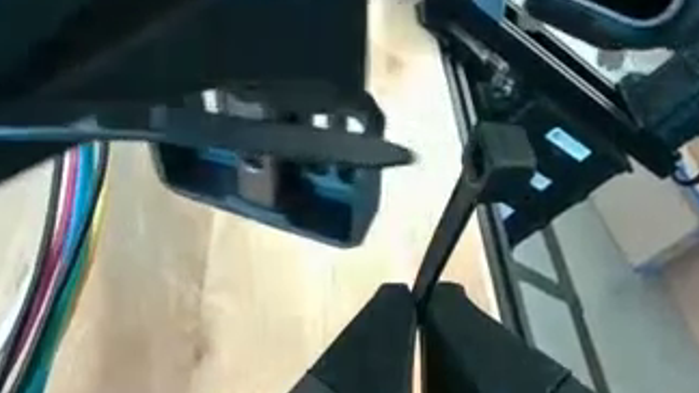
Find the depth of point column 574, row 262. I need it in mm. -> About 2269 millimeters.
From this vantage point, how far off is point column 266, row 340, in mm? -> About 212 millimeters.
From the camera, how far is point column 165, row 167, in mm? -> About 176 millimeters.
